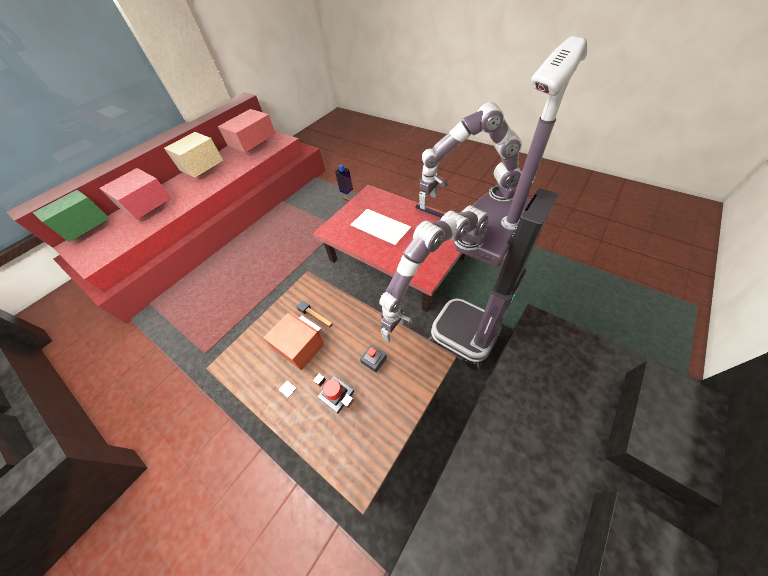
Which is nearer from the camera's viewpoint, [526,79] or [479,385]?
[479,385]

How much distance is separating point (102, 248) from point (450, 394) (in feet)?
10.818

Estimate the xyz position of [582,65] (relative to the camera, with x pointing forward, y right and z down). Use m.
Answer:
(3.001, 2.021, -2.265)

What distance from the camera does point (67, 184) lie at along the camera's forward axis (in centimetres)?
275.4

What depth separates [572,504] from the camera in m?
1.432

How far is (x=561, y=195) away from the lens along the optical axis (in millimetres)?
3378

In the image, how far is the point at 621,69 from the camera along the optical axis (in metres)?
2.859

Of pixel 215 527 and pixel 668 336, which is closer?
pixel 215 527

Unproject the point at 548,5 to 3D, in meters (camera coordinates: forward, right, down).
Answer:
(2.845, 1.588, -2.727)

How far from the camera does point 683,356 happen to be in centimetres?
218.4

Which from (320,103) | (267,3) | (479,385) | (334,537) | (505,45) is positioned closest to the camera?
(334,537)

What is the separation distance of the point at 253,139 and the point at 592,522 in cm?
419.0

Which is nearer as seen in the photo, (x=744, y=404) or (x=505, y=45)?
(x=744, y=404)

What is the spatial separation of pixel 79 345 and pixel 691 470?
439.9 centimetres

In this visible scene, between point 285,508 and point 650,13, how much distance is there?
4784 mm

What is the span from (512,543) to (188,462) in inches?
81.90

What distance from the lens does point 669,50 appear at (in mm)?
2605

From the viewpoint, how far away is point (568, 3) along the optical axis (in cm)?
276.1

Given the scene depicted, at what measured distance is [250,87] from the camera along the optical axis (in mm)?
3889

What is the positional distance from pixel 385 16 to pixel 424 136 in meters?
1.479

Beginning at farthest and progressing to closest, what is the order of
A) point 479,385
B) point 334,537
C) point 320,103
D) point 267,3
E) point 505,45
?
1. point 320,103
2. point 267,3
3. point 505,45
4. point 479,385
5. point 334,537

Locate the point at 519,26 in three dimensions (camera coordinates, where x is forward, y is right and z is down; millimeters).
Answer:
(3073, 1413, -2726)

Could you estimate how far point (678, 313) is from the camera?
7.829ft
